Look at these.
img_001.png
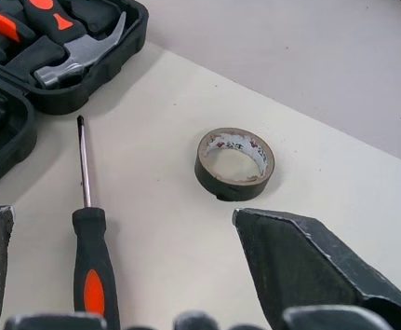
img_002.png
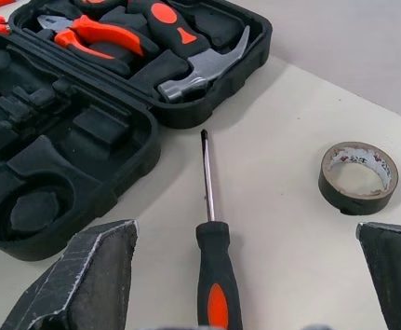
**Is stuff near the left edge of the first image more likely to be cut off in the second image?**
no

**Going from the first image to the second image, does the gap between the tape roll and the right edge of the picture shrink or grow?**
shrink

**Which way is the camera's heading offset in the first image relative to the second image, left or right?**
right

